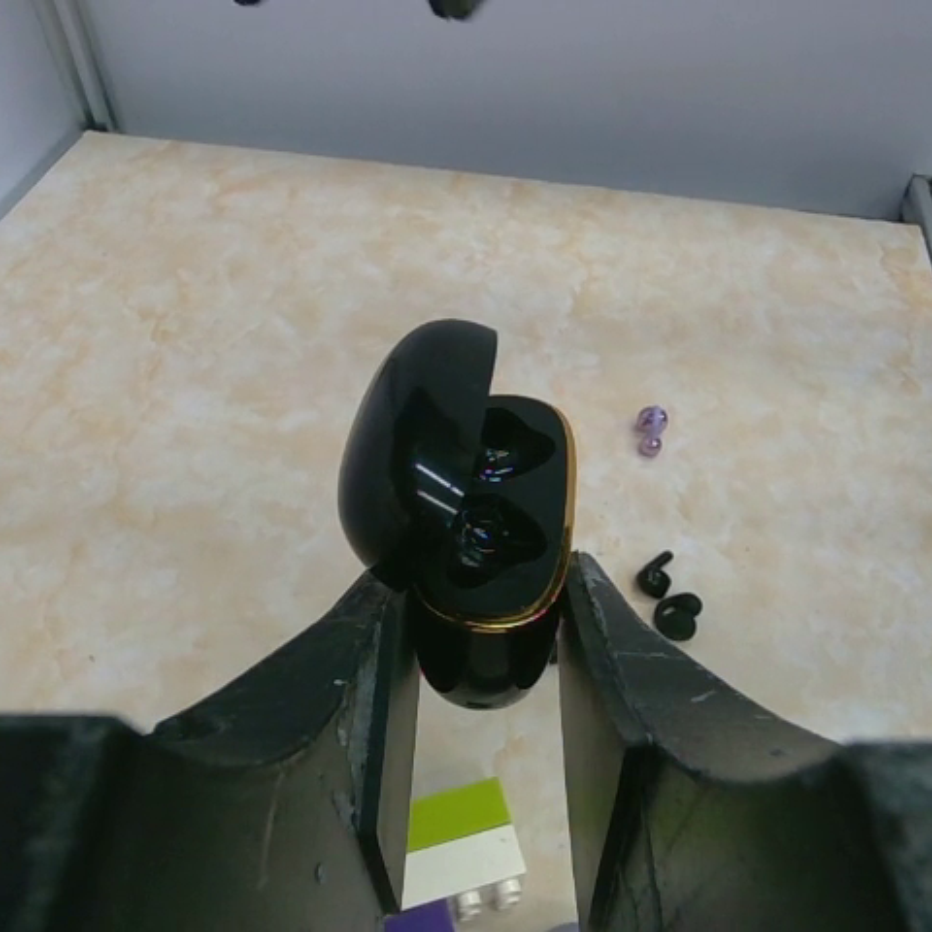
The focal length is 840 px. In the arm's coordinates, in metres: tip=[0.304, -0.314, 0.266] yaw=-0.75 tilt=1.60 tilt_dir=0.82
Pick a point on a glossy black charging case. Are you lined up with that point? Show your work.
Glossy black charging case: at (457, 466)
Spot straight below the gripper: (485, 574)
Offset right in the image: about -0.003 m
Offset up in the image: about -0.006 m, ignoring height (the point only appears above the landing spot because of the viewpoint)
Image right, in the arm's axes = (cos(yaw), sin(yaw)) = (cos(-0.75), sin(-0.75)) = (0.732, -0.682)
Image up, in the arm's axes = (-sin(yaw), cos(yaw)) = (0.682, 0.732)
Move = offset right * image right + offset up * image up = -0.003 * (0.732, -0.682) + (-0.006) * (0.682, 0.732) = (-0.006, -0.002) m
Target = tip + move = (0.304, -0.314) + (-0.006, -0.002) = (0.298, -0.316) m
Distance to move = sqrt((-0.006)^2 + (-0.002)^2) = 0.006 m
Lined up (within 0.02 m)? 0.006 < 0.02, so yes
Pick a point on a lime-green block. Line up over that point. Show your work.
Lime-green block: at (451, 814)
Spot straight below the gripper: (485, 574)
Offset right in the image: about -0.020 m
Offset up in the image: about 0.035 m, ignoring height (the point only appears below the landing spot because of the viewpoint)
Image right, in the arm's axes = (cos(yaw), sin(yaw)) = (cos(-0.75), sin(-0.75)) = (0.732, -0.682)
Image up, in the arm's axes = (-sin(yaw), cos(yaw)) = (0.682, 0.732)
Move = offset right * image right + offset up * image up = -0.020 * (0.732, -0.682) + 0.035 * (0.682, 0.732) = (0.009, 0.039) m
Target = tip + move = (0.304, -0.314) + (0.009, 0.039) = (0.313, -0.275) m
Distance to move = sqrt(0.009^2 + 0.039^2) = 0.040 m
Lined up before moving (within 0.02 m)? 0.040 >= 0.02, so no
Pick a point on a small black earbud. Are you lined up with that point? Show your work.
Small black earbud: at (680, 606)
Spot straight below the gripper: (485, 574)
Offset right in the image: about 0.091 m
Offset up in the image: about 0.145 m, ignoring height (the point only appears below the landing spot because of the viewpoint)
Image right, in the arm's axes = (cos(yaw), sin(yaw)) = (cos(-0.75), sin(-0.75)) = (0.732, -0.682)
Image up, in the arm's axes = (-sin(yaw), cos(yaw)) = (0.682, 0.732)
Move = offset right * image right + offset up * image up = 0.091 * (0.732, -0.682) + 0.145 * (0.682, 0.732) = (0.166, 0.044) m
Target = tip + move = (0.304, -0.314) + (0.166, 0.044) = (0.470, -0.270) m
Distance to move = sqrt(0.166^2 + 0.044^2) = 0.172 m
Lined up (within 0.02 m)? 0.172 >= 0.02, so no
